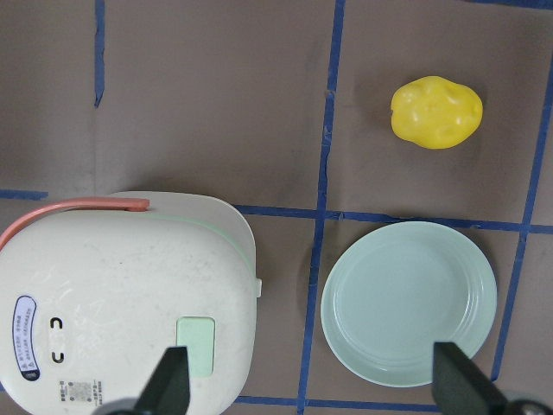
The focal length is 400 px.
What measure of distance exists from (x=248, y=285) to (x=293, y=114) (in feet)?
0.690

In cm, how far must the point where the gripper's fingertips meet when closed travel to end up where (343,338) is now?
32.4

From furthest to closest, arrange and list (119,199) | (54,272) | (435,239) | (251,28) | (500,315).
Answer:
(500,315) > (435,239) > (251,28) > (119,199) > (54,272)

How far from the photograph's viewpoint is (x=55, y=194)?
436 mm

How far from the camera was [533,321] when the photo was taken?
48.0 cm

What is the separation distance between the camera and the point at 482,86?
1.398 feet

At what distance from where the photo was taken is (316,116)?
0.428 metres

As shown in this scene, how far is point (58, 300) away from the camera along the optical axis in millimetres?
264

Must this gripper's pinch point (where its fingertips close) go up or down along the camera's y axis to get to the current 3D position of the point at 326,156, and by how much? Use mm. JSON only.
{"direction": "up", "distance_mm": 113}

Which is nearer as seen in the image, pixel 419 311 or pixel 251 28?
pixel 251 28

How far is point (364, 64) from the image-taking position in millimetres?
419

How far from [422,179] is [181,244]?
0.947 ft

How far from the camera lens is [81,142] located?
16.77 inches

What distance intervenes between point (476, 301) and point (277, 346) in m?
0.238

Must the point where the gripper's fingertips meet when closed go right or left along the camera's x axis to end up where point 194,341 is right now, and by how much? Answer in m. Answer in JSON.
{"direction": "left", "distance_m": 0.070}

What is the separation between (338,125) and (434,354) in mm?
317

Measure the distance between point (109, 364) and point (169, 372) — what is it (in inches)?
7.00

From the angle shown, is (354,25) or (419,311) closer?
(354,25)

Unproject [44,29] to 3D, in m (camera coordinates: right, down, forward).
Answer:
(-0.242, -0.179, 0.405)

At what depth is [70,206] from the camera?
30.4 centimetres

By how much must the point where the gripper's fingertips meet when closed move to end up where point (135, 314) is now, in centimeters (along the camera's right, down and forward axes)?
(-11.0, 1.4, 10.9)

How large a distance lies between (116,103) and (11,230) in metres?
0.177

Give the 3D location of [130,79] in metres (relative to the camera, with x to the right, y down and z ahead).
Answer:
(-0.158, -0.131, 0.416)

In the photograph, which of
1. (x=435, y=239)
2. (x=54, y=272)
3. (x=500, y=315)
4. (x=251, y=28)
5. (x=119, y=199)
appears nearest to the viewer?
(x=54, y=272)

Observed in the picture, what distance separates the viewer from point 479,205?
17.76 inches

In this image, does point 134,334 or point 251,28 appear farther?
point 251,28

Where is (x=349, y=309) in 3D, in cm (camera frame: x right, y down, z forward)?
(7.8, 12.0, 46.1)
